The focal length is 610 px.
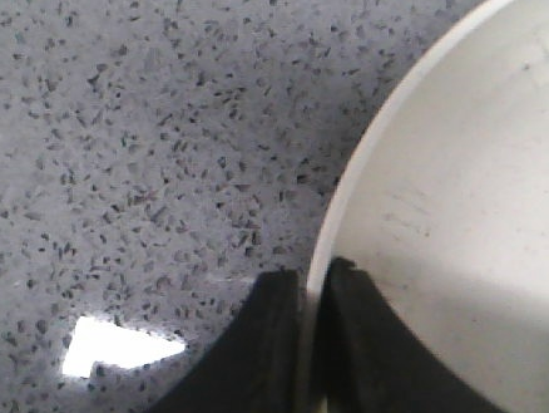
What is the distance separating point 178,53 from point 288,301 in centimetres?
7.7

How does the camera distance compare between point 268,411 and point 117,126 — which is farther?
point 117,126

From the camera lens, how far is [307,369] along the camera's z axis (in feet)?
0.384

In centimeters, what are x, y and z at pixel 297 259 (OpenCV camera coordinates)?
(0.6, 1.3, 14.9)

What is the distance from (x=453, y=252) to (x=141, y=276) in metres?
0.075

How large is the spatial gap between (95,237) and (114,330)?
2.2 centimetres

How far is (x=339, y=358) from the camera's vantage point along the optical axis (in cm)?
9.8

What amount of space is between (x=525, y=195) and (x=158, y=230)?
8.9 centimetres

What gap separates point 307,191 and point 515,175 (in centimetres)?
5.0

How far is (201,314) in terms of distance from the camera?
0.149 m

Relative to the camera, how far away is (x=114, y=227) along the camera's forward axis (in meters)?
0.152

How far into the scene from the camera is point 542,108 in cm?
14.3

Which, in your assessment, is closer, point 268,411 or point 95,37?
point 268,411

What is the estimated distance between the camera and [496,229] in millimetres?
146

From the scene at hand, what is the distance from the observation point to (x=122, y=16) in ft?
0.514

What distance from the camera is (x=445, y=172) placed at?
0.468ft

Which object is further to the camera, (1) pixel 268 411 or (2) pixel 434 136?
(2) pixel 434 136

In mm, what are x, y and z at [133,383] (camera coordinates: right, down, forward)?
(-32, 41, 148)

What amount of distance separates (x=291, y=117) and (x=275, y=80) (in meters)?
0.010

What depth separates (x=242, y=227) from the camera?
5.90 inches

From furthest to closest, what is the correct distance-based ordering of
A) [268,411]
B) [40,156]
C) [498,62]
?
[40,156] > [498,62] > [268,411]

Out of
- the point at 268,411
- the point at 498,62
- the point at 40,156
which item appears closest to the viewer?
the point at 268,411

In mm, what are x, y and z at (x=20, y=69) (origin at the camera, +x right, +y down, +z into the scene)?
(-63, -34, 157)
